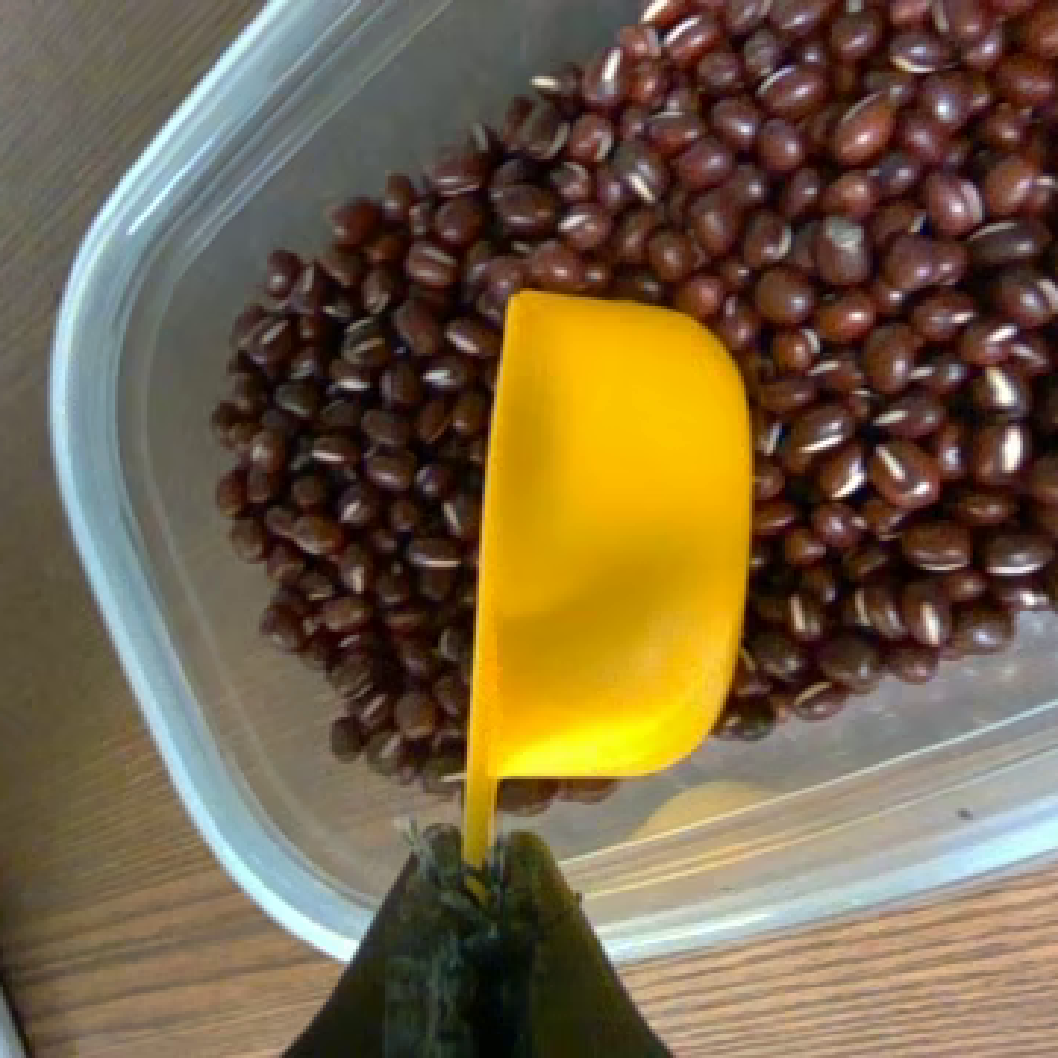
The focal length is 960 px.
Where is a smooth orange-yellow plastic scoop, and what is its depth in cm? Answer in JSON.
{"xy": [615, 486], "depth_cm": 10.0}
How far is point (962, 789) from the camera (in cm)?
8.7
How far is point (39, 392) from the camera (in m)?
0.260
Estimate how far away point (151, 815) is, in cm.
25.3
